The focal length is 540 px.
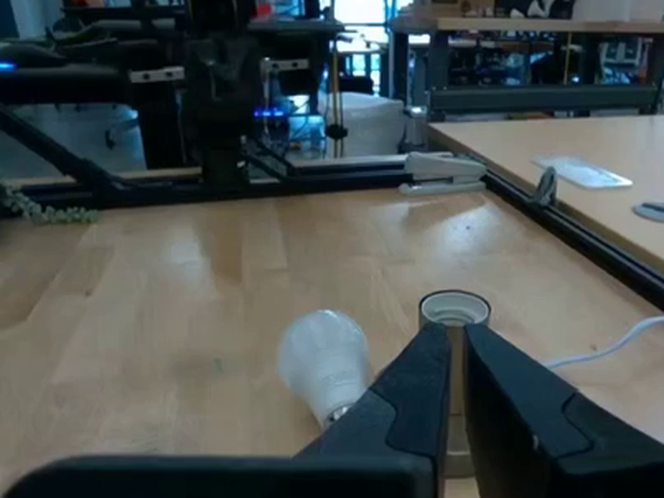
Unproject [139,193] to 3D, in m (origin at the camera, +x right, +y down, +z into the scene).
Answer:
(-0.245, -0.071, 0.724)

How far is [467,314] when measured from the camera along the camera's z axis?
11.44 inches

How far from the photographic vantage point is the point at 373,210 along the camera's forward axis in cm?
68.7

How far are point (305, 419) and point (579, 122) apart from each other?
1142 mm

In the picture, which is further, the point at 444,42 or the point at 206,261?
the point at 444,42

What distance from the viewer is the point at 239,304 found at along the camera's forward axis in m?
0.47

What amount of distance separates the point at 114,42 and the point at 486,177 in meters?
0.78

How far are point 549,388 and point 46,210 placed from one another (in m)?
0.72

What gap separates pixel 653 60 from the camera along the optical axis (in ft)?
8.07

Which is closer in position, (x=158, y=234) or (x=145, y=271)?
(x=145, y=271)

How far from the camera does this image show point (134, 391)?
37.1 centimetres

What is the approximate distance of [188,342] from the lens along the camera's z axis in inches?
16.70

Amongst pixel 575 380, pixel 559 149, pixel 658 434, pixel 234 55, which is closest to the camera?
pixel 658 434

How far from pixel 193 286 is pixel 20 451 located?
206 mm

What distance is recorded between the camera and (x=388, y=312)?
1.471 ft

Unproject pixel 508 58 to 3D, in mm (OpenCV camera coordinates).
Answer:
(951, -1025, 2784)

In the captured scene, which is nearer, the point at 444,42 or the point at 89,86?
the point at 89,86

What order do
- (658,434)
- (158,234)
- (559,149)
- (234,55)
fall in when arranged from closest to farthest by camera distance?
1. (658,434)
2. (234,55)
3. (158,234)
4. (559,149)

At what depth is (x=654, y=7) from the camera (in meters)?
2.39

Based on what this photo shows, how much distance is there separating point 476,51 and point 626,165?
2120mm

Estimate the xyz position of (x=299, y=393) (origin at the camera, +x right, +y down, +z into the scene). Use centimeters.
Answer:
(-1.9, 8.8, 33.0)

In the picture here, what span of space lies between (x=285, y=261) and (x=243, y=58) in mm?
201

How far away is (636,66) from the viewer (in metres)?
2.52
